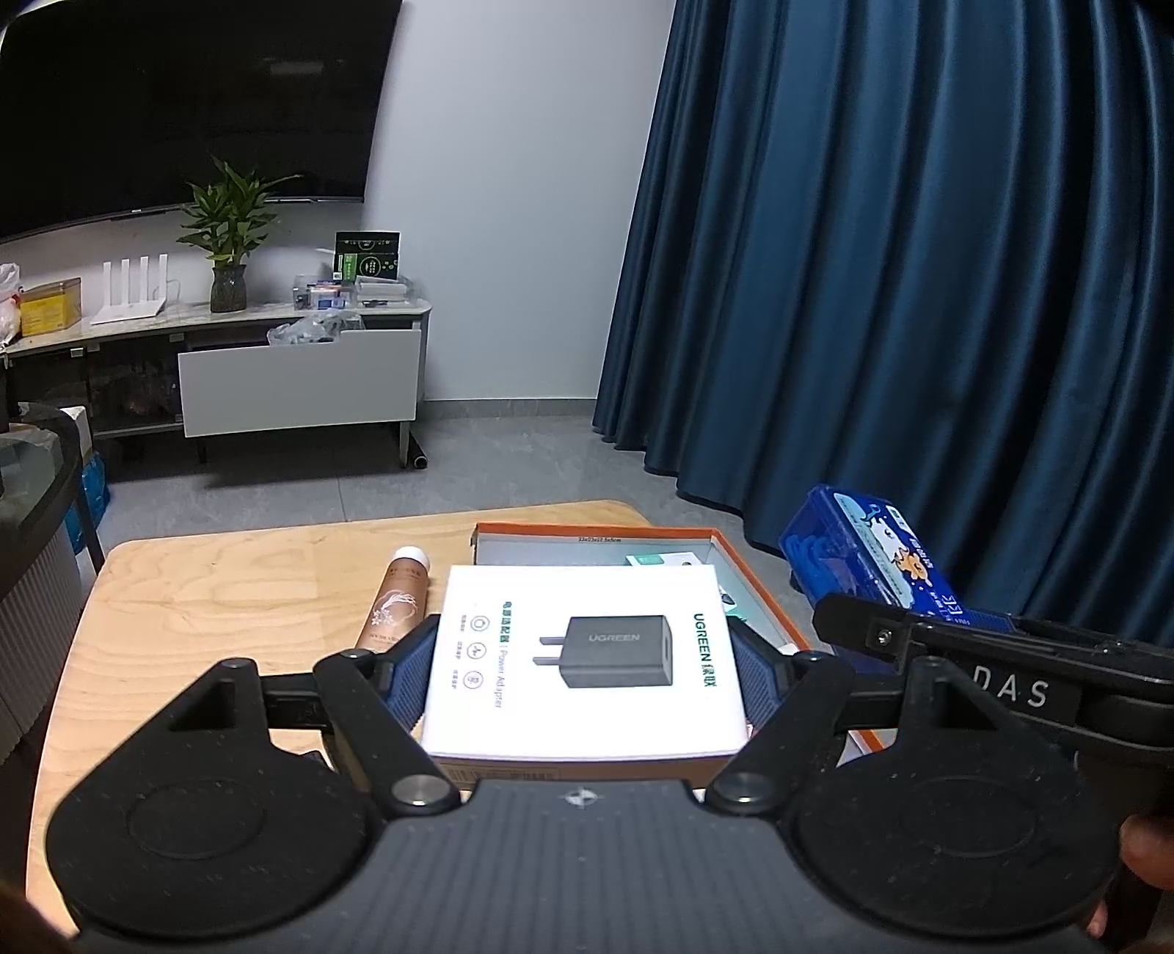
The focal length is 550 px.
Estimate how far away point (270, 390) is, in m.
1.100
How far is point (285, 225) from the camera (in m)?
1.273
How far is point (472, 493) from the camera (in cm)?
142.9
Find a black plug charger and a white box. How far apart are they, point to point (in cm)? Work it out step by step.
Black plug charger: at (605, 650), depth ≈ 12.1 cm
White box: at (503, 713), depth ≈ 11.1 cm
Offset across the image ≈ 2.5 cm
Depth offset = 12.1 - 11.1 = 1.0 cm
Straight-line distance = √(offset across the image² + depth offset²) = √(2.5² + 1.0²) = 2.7 cm
